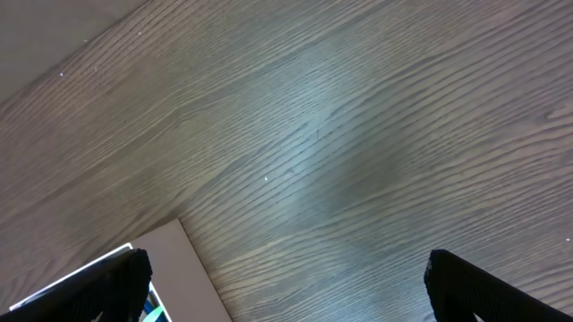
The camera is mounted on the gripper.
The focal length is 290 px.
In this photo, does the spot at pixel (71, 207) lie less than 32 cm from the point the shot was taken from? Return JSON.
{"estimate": false}

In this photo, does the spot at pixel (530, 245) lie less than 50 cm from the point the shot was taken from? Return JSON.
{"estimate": true}

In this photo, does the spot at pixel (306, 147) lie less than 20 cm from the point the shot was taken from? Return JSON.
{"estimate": false}

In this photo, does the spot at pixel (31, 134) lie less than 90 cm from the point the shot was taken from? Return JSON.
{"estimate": true}

